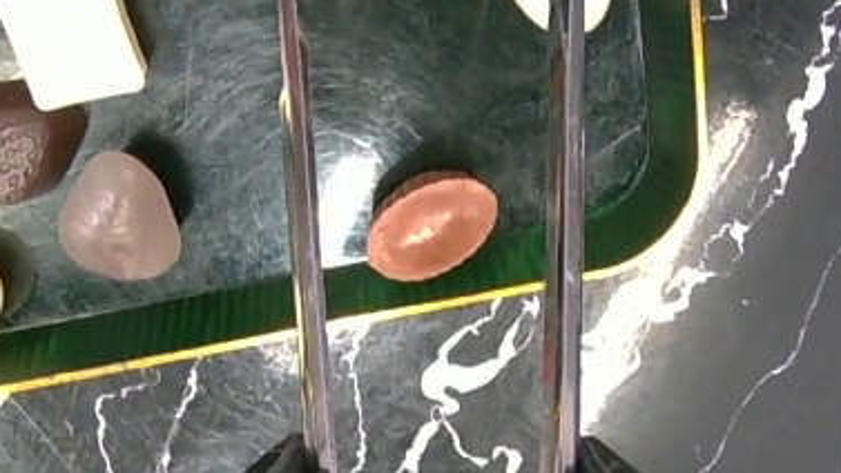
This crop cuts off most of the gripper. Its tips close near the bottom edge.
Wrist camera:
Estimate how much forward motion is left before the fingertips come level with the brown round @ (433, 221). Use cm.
9.3 cm more.
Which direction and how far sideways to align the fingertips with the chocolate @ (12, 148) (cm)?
Close to 10.8 cm left.
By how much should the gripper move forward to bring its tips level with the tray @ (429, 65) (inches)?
About 4.9 in, forward only.
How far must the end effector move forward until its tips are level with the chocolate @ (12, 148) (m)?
Still 0.097 m.
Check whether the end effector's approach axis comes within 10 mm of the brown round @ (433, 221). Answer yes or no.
No.
